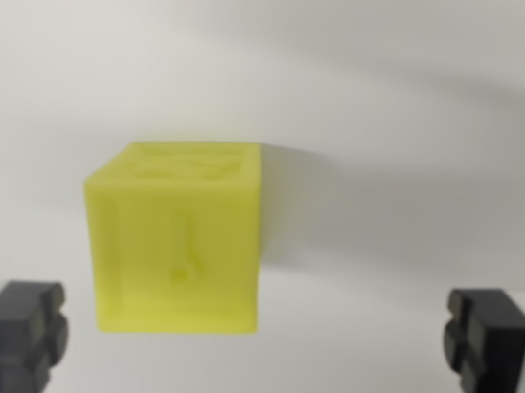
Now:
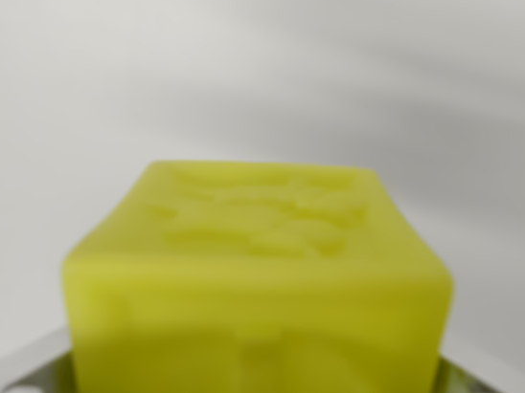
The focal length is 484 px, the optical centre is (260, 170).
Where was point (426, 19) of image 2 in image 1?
[478, 46]
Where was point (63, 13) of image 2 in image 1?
out of view
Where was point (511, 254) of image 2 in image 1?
out of view
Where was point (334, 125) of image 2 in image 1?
[320, 230]
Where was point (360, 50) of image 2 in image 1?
[360, 103]
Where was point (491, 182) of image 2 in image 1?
out of view
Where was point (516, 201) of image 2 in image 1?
out of view
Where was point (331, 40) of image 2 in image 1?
[308, 88]
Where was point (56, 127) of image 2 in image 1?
out of view
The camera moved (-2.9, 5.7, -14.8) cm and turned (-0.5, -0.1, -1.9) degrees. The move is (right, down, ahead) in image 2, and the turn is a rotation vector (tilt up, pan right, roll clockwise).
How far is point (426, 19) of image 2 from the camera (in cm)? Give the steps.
Match in image 1: (478, 46)
Lens distortion: small
With the camera's turn undone = (478, 46) rotated by (0.5, 0.1, 1.9) degrees = (484, 49)
Shift in x = 484 - 426 = 58 px
Pixels from centre = 484 - 260 = 224 px
Depth = (focal length * move right - pixels from centre * move ahead) / shift = (484 * (-2.9) - 224 * (-14.8)) / 58 = (-1403.6 - (-3315.2)) / 58 = 1911.6 / 58 = 33.0 cm
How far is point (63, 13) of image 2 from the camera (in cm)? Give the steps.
Match in image 1: out of view, so can't triangulate
Depth by eye ~ 33.5 cm
